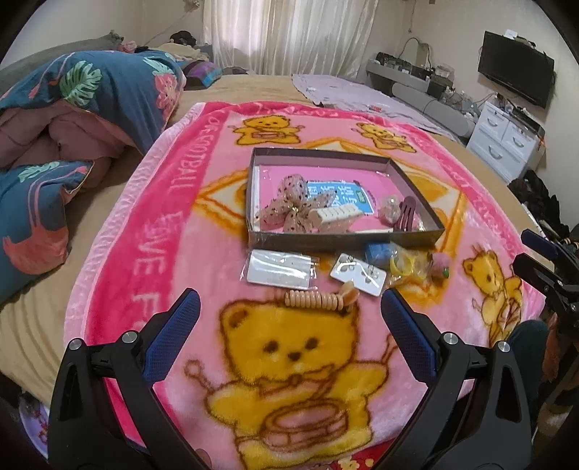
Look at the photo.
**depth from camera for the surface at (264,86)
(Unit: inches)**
41.5 inches, roughly.

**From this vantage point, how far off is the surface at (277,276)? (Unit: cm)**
It's roughly 24.7 centimeters from the lens.

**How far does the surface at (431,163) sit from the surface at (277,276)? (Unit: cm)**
Roughly 59.7 centimeters in a straight line.

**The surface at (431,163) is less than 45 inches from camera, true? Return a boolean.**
true

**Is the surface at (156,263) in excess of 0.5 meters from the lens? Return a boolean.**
false

